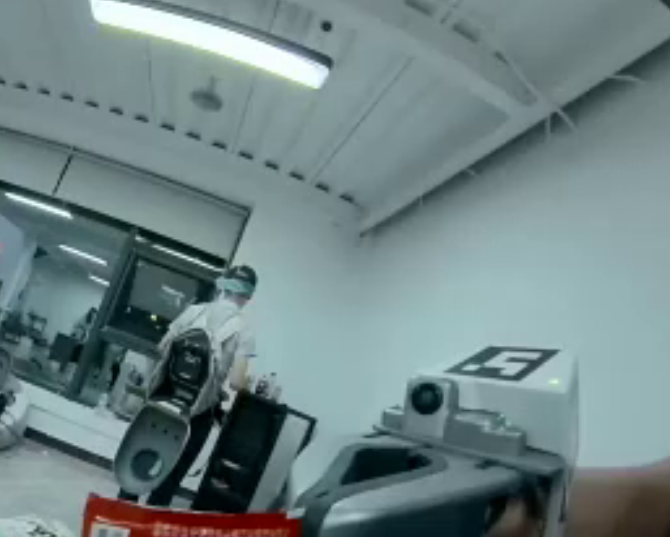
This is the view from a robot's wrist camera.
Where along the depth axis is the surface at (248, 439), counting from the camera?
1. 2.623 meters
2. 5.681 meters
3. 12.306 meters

1

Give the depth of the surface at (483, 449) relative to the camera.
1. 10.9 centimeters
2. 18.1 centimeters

2

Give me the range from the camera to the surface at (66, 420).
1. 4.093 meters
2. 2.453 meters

2

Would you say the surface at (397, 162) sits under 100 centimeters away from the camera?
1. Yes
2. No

2

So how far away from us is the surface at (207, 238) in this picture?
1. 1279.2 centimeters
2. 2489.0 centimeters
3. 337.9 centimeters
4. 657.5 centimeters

3

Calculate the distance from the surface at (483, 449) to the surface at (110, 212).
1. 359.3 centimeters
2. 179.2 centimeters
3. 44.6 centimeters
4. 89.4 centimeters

1

